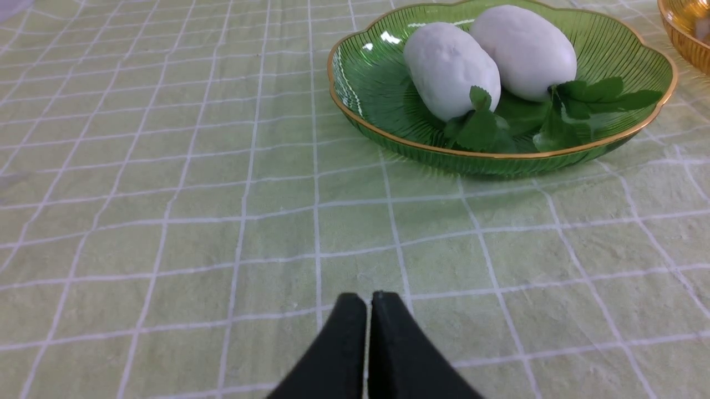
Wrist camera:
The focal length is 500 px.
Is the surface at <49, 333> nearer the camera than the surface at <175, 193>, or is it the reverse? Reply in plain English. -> The nearer one is the surface at <49, 333>.
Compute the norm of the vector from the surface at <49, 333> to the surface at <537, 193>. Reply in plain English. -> Straight line: 11.5 inches.
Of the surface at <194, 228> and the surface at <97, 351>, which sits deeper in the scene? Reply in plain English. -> Looks like the surface at <194, 228>.
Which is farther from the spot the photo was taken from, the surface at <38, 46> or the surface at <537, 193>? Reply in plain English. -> the surface at <38, 46>
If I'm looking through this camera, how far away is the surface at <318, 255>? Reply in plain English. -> Maybe 11.5 inches.
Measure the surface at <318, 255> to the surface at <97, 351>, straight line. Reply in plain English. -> I'd say 4.9 inches.
